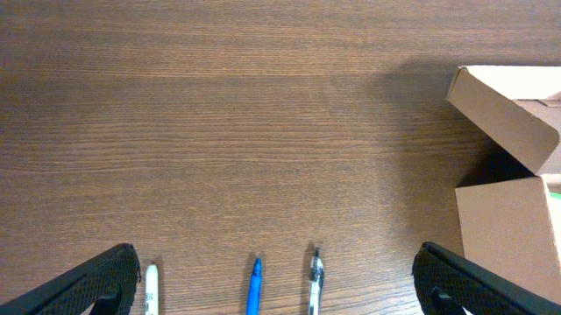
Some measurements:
Guess how far point (372, 88) is from the lens.

about 34.6 cm

Estimate the distance between the camera and point (114, 203).

about 29.3 cm

How far is point (194, 268) from me, looking through this camera?

about 28.6 cm

If I drew a straight line from point (372, 88) to point (198, 31), how long would it be?

about 22.2 cm

If I drew a straight line from point (117, 297) to point (114, 203), how long would it be?

about 24.3 cm

Need the camera-distance difference: point (198, 31) minus point (117, 297).

about 25.8 cm

